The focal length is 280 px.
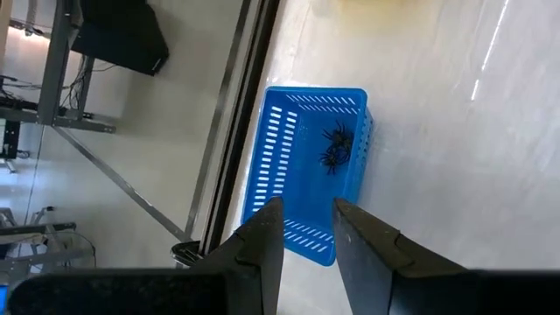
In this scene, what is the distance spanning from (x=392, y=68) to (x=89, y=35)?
221.6cm

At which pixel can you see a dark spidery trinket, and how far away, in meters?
(335, 147), 0.300 meters

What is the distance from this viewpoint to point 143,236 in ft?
7.264

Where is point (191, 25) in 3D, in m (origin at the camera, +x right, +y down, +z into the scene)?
(-0.667, -0.983, 2.059)

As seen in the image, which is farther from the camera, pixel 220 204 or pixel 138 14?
pixel 138 14

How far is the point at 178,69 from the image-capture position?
2.104 meters

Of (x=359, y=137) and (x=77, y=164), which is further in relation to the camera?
(x=77, y=164)

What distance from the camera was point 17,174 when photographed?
400.9cm

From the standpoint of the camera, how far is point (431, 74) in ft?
0.835

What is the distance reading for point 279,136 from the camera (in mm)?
318

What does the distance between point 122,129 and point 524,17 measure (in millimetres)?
2887

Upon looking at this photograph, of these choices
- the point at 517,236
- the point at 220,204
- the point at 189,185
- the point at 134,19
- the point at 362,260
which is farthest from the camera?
the point at 134,19

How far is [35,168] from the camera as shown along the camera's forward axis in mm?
4218

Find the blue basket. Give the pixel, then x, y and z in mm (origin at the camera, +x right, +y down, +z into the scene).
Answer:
(289, 175), at (8, 18, 332)

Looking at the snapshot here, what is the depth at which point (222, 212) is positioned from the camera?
0.404 metres

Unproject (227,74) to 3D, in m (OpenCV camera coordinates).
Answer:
(-0.338, -0.530, 1.756)

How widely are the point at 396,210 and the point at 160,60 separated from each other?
2367 millimetres

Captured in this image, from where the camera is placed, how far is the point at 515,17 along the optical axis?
22.0cm

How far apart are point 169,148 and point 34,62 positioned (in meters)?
2.338
